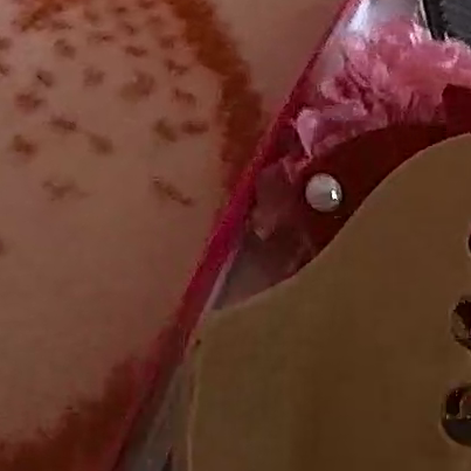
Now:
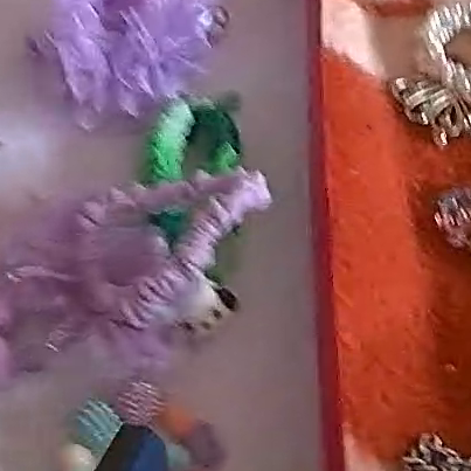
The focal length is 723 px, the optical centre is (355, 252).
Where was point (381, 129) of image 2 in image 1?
out of view
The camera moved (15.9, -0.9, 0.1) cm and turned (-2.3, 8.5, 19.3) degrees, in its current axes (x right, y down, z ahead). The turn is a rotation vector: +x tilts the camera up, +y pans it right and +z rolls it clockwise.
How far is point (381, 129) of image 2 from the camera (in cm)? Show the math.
In image 1: out of view, so can't triangulate
Depth ≈ 30.1 cm
